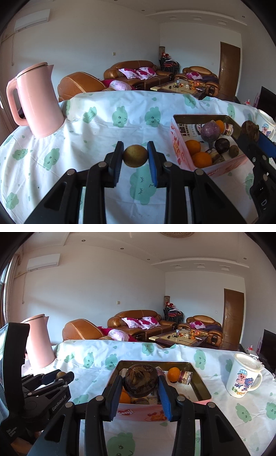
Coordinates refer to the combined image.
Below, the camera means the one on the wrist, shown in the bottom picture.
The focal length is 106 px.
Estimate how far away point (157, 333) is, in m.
2.73
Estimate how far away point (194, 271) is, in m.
2.99
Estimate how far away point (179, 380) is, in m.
0.25
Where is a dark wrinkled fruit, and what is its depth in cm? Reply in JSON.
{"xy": [141, 381], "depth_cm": 10.7}
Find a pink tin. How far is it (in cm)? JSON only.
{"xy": [203, 388], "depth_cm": 18.2}
